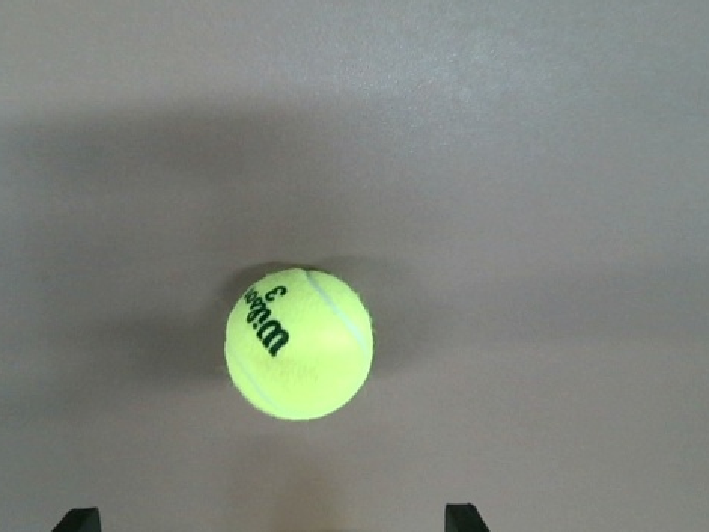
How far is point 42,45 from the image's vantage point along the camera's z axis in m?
0.253

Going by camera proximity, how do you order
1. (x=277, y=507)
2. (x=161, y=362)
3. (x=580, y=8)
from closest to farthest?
(x=580, y=8)
(x=161, y=362)
(x=277, y=507)

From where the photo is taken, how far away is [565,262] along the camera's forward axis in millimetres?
298

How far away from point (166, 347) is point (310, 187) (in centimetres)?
11.1

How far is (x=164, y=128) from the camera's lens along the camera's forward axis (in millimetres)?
266

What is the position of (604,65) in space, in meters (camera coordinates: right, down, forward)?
(0.112, -0.090, 0.275)

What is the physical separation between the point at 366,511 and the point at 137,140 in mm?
234

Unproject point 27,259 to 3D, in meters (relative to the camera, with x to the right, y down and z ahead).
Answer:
(-0.161, -0.003, 0.276)

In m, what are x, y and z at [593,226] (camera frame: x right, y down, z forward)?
(0.116, -0.019, 0.295)

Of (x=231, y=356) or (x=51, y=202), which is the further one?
(x=51, y=202)

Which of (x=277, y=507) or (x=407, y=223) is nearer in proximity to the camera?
(x=407, y=223)

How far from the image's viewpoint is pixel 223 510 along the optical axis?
1.052 ft

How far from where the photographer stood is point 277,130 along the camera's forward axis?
27.1 centimetres

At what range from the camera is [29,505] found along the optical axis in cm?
31.0

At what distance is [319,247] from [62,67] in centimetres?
14.2

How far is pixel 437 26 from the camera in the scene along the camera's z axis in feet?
0.870

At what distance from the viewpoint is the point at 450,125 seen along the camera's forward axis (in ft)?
0.908

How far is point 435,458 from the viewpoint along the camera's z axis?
0.322m

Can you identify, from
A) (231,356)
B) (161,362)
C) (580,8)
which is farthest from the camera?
(161,362)

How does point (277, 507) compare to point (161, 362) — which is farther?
point (277, 507)

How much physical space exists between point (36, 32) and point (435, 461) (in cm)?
29.0

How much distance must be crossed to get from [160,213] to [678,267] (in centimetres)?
25.8
